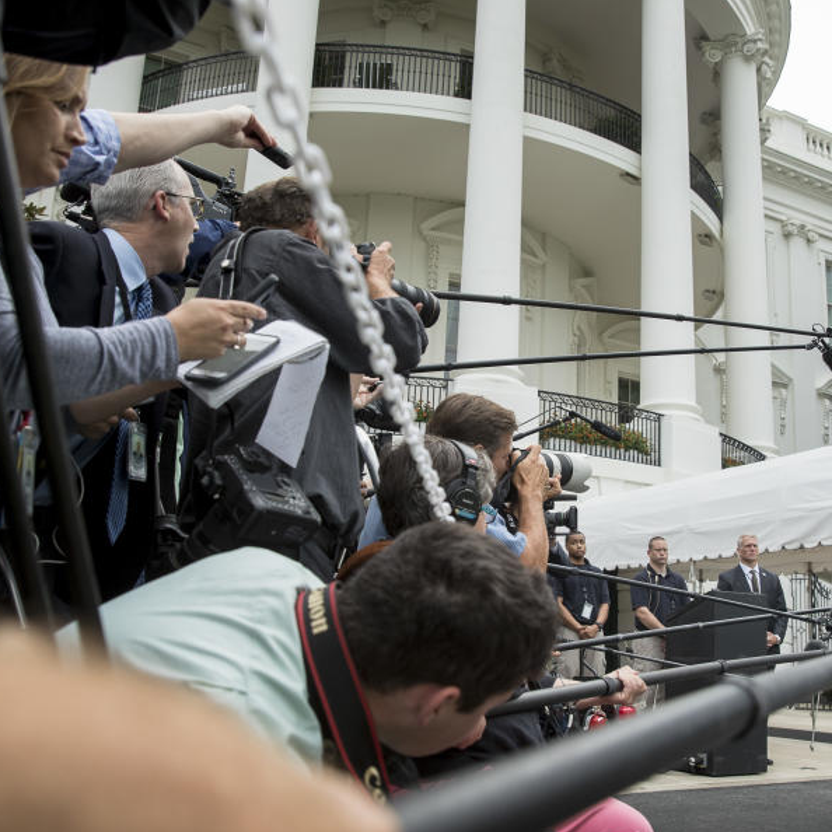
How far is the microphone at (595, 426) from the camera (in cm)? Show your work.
Edge pixels: (567, 411), (622, 439)
Real size across the view ≈ 32.3 cm
Apparent size = √((622 − 567)² + (439 − 411)²) = 62 px
Focal length ≈ 930 px
Depth = focal length × real size / apparent size = 930 × 32.3 / 62 = 484.5 cm
